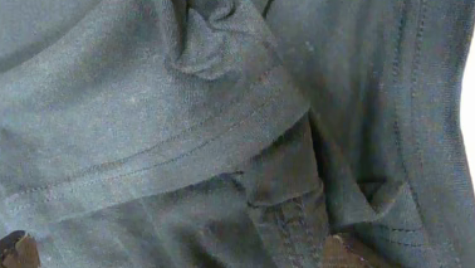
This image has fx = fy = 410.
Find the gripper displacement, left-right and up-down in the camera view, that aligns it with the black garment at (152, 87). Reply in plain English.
0.5 inches left and 0.1 inches up, then it's aligned.
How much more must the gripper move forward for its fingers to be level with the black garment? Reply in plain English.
About 3.9 inches, forward only.
